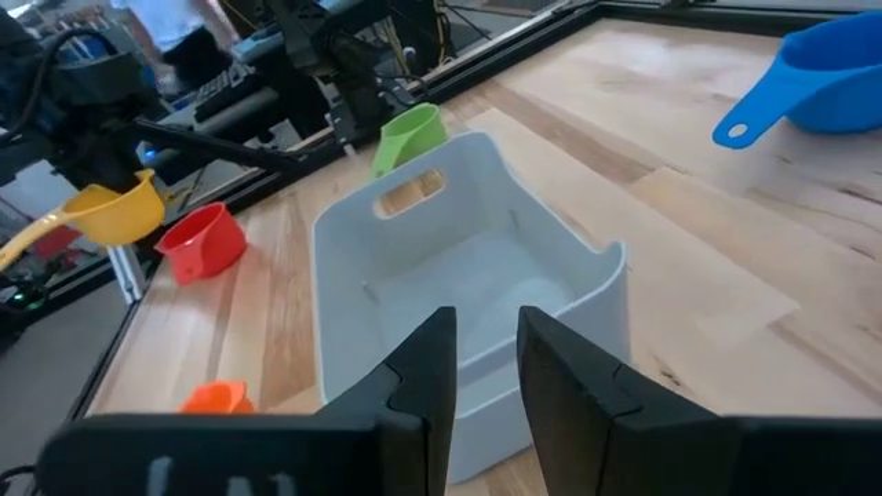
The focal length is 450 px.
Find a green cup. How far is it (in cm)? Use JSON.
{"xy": [415, 132], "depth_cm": 49.5}
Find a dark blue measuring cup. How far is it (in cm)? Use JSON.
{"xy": [819, 87], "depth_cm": 26.1}
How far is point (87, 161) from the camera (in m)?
0.417
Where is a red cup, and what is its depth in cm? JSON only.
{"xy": [203, 243], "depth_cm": 48.5}
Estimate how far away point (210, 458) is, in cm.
3.3
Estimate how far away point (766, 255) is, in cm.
24.6
